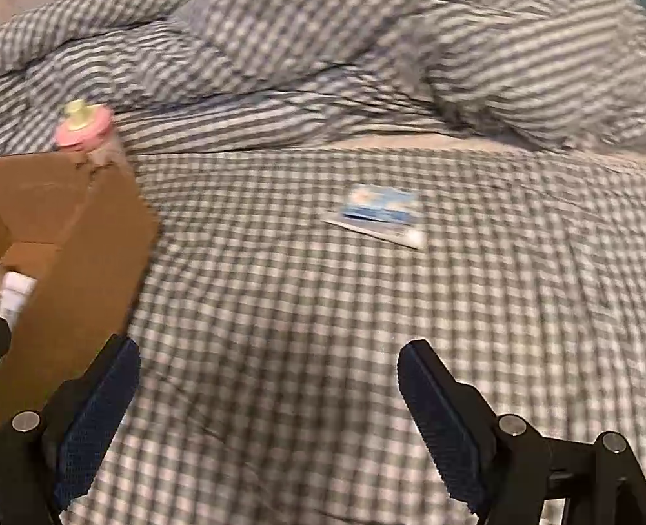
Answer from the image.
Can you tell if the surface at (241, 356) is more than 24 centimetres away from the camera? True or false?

true

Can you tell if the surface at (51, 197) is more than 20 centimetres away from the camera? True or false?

true

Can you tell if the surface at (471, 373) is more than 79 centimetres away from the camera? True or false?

false

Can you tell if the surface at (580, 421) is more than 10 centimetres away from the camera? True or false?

true

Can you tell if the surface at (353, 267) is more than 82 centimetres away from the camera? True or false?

false

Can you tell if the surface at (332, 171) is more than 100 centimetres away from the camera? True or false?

false

